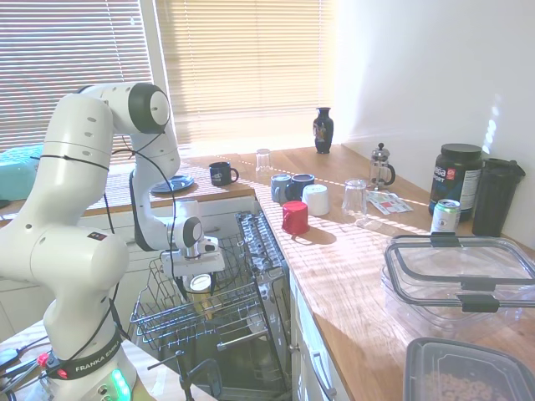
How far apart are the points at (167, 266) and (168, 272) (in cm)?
2.4
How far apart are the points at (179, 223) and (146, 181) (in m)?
0.155
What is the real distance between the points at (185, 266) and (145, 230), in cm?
21.4
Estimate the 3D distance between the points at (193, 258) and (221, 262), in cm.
9.1
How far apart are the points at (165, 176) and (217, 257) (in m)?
0.363
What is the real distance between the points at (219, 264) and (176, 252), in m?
0.144
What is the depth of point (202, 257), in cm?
107.1
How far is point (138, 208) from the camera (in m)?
0.890
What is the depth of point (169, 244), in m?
0.927
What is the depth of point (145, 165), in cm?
80.6
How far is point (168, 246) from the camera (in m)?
0.931
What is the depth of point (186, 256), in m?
1.050
